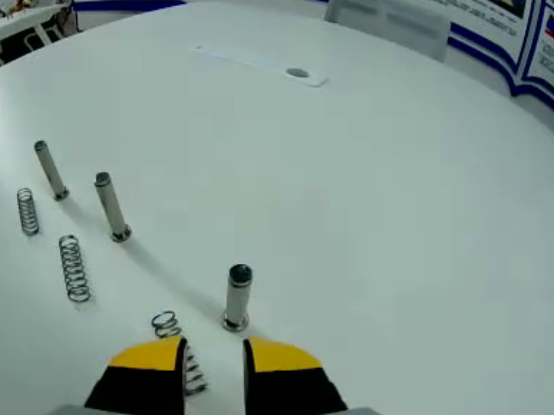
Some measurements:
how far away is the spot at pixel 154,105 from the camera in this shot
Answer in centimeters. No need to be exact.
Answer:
34cm.
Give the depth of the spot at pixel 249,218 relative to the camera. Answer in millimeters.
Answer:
238mm.
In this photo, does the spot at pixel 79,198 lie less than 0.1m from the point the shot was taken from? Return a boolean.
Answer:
False
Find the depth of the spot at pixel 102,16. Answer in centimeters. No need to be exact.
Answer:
281cm.
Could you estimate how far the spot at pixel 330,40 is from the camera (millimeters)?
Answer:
685mm.
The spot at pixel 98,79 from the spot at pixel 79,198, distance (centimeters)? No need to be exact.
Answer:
29cm.
